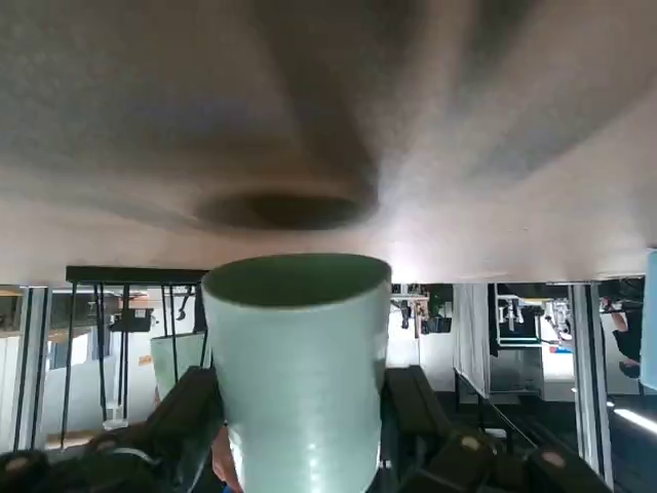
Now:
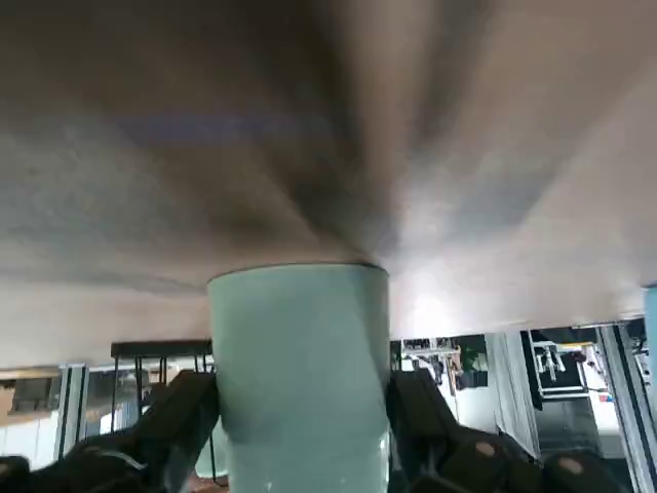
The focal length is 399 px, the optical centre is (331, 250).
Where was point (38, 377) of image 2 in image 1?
[2, 295]
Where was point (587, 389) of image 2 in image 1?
[540, 341]
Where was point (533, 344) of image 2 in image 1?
[497, 296]
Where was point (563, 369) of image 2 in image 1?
[521, 321]
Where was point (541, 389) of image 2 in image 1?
[499, 338]
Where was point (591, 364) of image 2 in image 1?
[548, 318]
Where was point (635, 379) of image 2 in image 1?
[597, 336]
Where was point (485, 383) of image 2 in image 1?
[448, 329]
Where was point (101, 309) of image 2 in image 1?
[37, 223]
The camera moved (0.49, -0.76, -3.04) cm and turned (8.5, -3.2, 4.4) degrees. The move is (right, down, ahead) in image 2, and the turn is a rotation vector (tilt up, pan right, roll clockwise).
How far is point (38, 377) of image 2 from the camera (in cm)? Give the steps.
Same point in image 1: (2, 295)
Lens distortion: small
Without the rotation = (2, 295) rotated by (-8.5, 3.2, -4.4) degrees = (35, 377)
Parallax in x = 35 − 38 = -3 px, too small to triangulate
Depth by eye ≈ 254.3 cm
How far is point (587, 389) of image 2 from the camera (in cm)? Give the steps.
Same point in image 1: (540, 341)
Lens distortion: small
Without the rotation = (540, 341) rotated by (-8.5, 3.2, -4.4) degrees = (589, 391)
Parallax in x = 589 − 587 = 2 px, too small to triangulate
Depth by eye ≈ 652.2 cm
